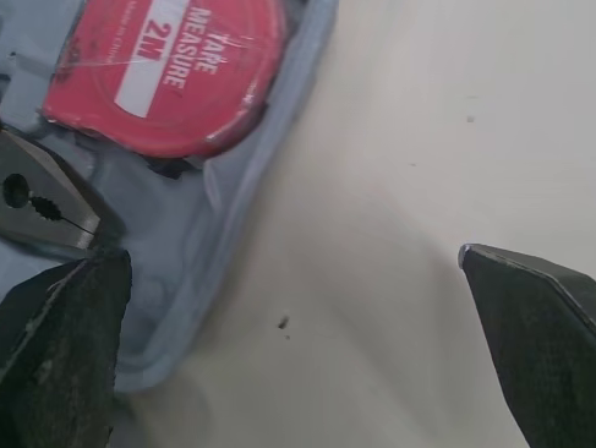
Measure the surface at column 142, row 415 to the surface at column 331, row 242, straight line. In cm, please.
6.6 centimetres.

Measure the surface at column 309, row 18 to the surface at column 437, row 167, straight line. In cm, please.
4.9 centimetres.

Measure the surface at column 163, row 100 to the surface at column 450, row 200, straight line. In cm, please.
7.6 centimetres.

Camera-to-surface at column 450, row 200 range in cm?
12.1 centimetres.

Judge whether the surface at column 149, row 441 lies more than 20 centimetres away from the camera. Yes or no?
No.

What's the depth to the surface at column 142, row 415 in cm?
12.4 centimetres.

camera to the surface at column 437, row 167 distance pls
In cm, please.
12.3 centimetres.

